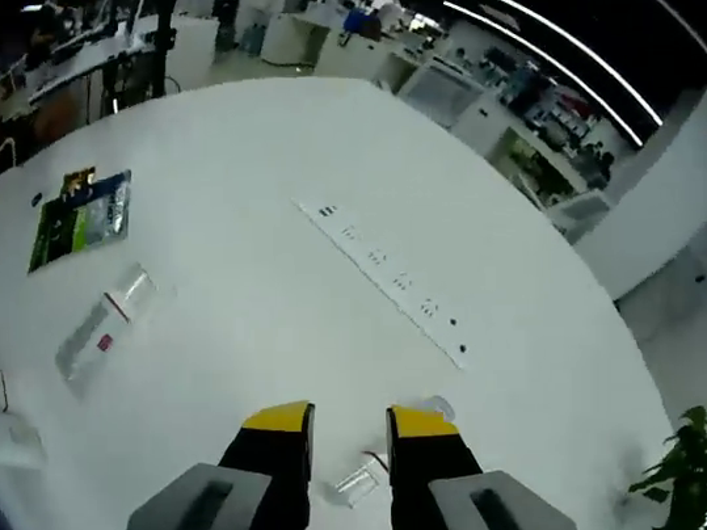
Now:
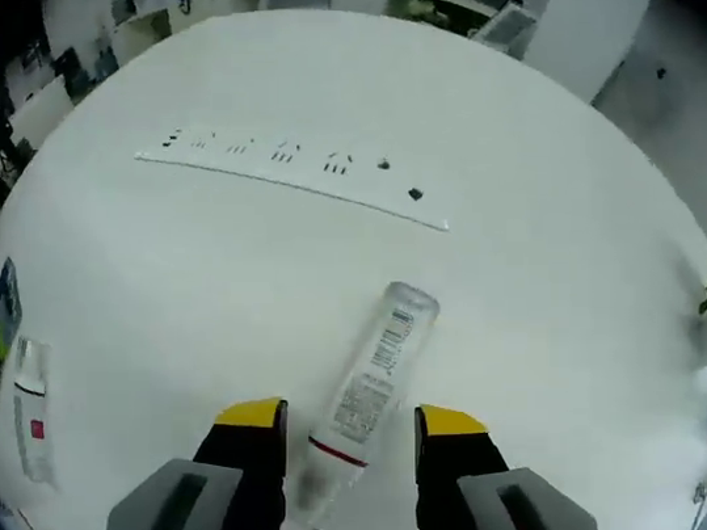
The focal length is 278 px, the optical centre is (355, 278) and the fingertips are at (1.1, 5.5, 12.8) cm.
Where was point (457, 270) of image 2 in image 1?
[462, 397]
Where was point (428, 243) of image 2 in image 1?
[447, 375]
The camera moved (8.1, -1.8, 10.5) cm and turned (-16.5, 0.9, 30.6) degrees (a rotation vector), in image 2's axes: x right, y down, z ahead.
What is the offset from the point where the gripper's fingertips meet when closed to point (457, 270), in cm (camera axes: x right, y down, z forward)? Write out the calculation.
Same point in image 1: (462, 397)
Lens distortion: too large to triangulate
Estimated depth ≈ 16.5 cm
Right of the camera ≈ 6.3 cm
Down from the camera ≈ -0.5 cm
From the fingertips = (right, down, depth) - fingertips = (6.3, -0.5, 16.5) - (1.1, 5.5, 12.8) = (5.2, -6.0, 3.7) cm
Is that point where the fingertips would close? no
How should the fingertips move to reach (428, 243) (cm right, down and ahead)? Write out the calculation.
Same point in image 1: (447, 375)
Lens distortion: too large to triangulate
Estimated depth ≈ 17.1 cm
Right of the camera = (x - centre x) × depth / focal length = (428 - 355) × 17.1 / 278 = 4.5 cm
Down from the camera = (y - centre y) × depth / focal length = (243 - 278) × 17.1 / 278 = -2.2 cm
From the fingertips = (right, down, depth) - fingertips = (4.5, -2.2, 17.1) - (1.1, 5.5, 12.8) = (3.4, -7.7, 4.3) cm
Is that point where the fingertips would close? no
